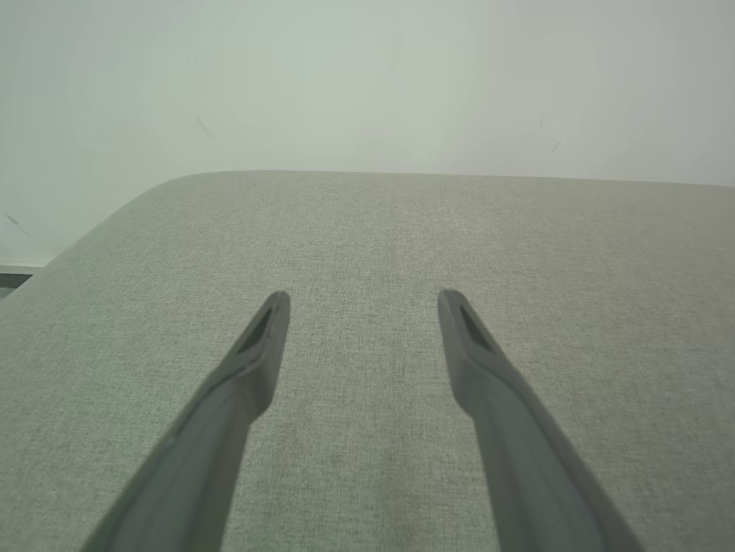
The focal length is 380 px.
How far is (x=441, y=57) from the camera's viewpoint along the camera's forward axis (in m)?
0.553

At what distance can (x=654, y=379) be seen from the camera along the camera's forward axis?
20.2cm

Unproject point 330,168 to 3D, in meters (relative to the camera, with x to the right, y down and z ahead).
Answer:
(-0.064, -0.185, 0.647)

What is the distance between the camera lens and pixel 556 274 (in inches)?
10.58

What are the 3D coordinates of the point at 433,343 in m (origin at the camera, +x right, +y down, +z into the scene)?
(0.039, 0.040, 0.221)

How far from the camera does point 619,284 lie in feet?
0.859

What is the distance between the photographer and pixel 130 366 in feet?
0.709

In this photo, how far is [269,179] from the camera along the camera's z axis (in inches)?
17.84

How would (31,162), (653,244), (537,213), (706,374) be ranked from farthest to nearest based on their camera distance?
1. (31,162)
2. (537,213)
3. (653,244)
4. (706,374)

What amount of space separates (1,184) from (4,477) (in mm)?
796

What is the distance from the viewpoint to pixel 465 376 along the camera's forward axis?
0.084m

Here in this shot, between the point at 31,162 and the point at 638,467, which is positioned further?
the point at 31,162

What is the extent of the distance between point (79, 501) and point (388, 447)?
0.148 metres

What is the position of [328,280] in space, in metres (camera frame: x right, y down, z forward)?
(-0.028, 0.004, 0.267)

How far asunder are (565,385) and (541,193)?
0.260m

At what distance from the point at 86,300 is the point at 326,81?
465 mm

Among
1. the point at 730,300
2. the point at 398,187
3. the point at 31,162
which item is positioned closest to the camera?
the point at 730,300

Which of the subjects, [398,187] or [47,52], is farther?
[47,52]

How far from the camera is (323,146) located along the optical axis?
0.630 m

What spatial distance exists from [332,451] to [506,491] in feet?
0.422

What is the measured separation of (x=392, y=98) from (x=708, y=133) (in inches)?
19.94

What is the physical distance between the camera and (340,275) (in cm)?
27.1

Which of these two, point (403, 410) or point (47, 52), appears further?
point (47, 52)
